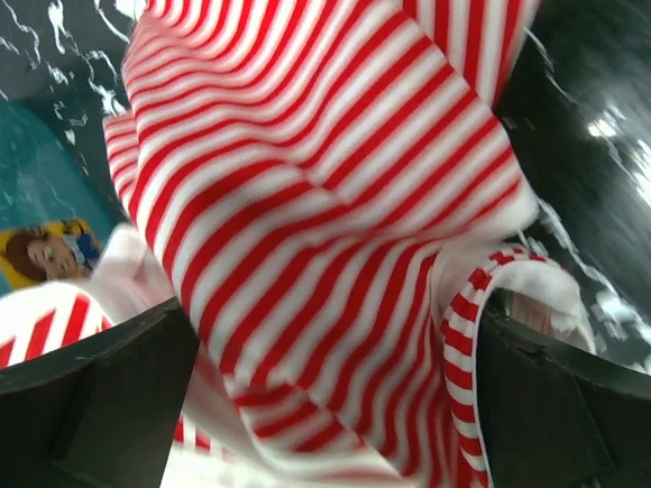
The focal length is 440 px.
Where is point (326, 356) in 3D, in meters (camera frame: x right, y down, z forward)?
(0.000, 0.027, 0.107)

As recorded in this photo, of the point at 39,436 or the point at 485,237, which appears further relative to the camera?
the point at 485,237

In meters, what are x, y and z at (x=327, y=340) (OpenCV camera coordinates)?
(0.000, 0.024, 0.107)

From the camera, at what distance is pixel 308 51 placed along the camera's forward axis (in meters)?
0.123

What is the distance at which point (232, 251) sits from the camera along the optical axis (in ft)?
0.348

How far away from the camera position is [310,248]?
0.367ft

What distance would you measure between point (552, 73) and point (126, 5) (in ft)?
0.579

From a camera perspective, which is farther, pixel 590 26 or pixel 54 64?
pixel 54 64

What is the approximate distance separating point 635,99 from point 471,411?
0.104m

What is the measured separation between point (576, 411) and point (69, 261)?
0.638 ft

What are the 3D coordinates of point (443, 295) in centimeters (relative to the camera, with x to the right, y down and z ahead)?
(3.1, 1.4, 11.6)

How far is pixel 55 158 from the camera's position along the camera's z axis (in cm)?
22.8

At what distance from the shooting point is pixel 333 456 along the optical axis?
0.113 metres

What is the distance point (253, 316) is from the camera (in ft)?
0.342

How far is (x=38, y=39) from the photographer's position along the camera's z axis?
22.0cm

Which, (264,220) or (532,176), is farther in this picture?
(532,176)

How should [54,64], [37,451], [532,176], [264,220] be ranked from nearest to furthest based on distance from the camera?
[37,451], [264,220], [532,176], [54,64]

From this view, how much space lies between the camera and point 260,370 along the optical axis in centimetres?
10.4

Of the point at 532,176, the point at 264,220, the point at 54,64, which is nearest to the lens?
the point at 264,220

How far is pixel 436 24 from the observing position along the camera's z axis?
0.123 m

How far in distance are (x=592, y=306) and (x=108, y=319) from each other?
0.160m

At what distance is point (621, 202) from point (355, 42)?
0.322 ft

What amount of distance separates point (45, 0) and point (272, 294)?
0.673 ft
